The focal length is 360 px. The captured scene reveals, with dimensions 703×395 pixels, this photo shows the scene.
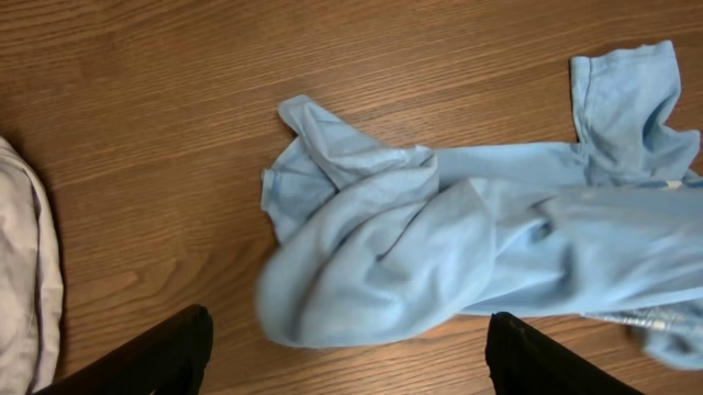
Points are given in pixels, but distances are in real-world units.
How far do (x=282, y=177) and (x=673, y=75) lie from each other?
0.38m

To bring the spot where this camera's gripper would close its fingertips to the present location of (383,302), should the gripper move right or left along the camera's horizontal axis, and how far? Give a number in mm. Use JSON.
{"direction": "right", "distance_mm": 25}

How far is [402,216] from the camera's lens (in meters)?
0.29

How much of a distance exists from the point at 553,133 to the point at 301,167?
0.24m

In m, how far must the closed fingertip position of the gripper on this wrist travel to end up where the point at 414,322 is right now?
0.20

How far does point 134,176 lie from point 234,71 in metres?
0.13

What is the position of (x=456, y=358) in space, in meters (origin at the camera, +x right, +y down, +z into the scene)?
(0.098, 0.152, 0.337)

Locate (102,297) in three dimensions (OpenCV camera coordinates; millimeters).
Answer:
(-220, 87, 311)

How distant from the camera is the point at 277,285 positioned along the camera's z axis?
28.7 centimetres

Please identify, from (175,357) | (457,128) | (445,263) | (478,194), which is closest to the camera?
(175,357)

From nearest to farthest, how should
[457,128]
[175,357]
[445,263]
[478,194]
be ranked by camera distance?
1. [175,357]
2. [445,263]
3. [478,194]
4. [457,128]

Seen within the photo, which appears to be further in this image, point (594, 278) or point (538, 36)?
point (538, 36)

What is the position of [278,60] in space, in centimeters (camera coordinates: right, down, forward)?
(-6.8, -12.5, 32.3)

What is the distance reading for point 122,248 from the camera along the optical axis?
312 millimetres

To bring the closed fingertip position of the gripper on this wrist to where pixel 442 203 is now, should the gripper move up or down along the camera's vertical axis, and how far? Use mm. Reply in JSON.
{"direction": "up", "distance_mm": 29}

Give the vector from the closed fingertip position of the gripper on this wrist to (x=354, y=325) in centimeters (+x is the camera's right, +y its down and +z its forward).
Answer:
(0.2, 6.1, 17.0)

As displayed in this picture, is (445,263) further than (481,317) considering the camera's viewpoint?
No

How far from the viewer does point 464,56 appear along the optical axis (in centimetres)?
33.7

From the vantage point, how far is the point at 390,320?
271mm

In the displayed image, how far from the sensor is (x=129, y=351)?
6.7 cm

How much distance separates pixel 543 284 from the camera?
311mm

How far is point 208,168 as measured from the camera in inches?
12.53

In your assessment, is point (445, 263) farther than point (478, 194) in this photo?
No

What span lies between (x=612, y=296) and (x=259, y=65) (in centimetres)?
36.8

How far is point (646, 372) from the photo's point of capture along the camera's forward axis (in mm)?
352

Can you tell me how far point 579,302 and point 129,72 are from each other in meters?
0.44

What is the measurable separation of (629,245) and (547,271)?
7.3 centimetres
